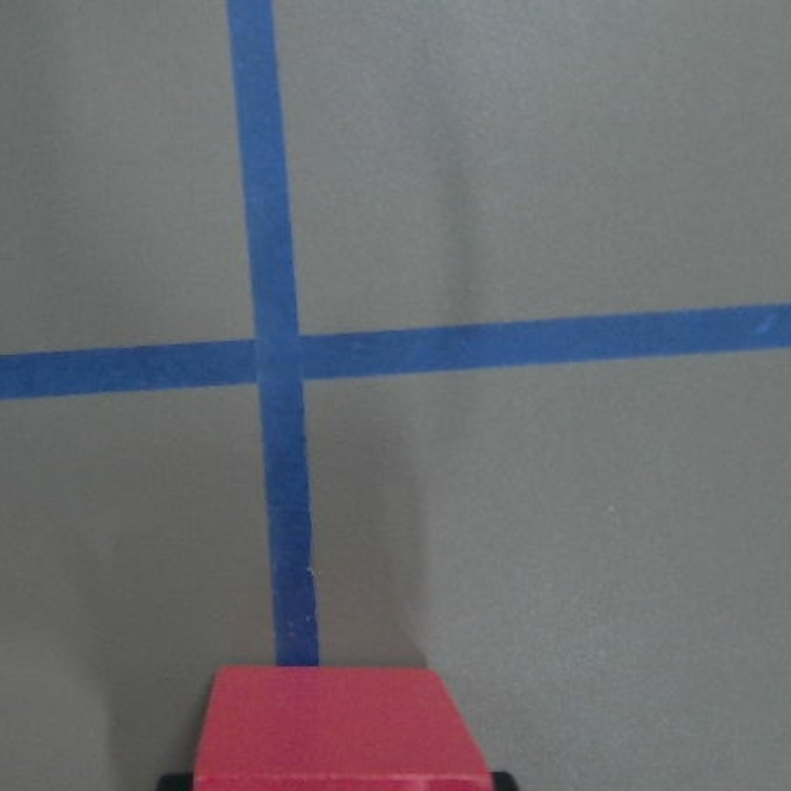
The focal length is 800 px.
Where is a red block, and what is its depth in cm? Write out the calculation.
Position in the image: (343, 726)
Opposite edges: (203, 728), (468, 728)
Apparent size = 468 - 203 = 265 px
True size ≈ 5.1 cm
Depth = focal length * true size / apparent size = 800 * 5.1 / 265 = 15.4 cm
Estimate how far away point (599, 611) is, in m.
0.186
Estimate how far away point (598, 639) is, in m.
0.187
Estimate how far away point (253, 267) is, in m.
0.183
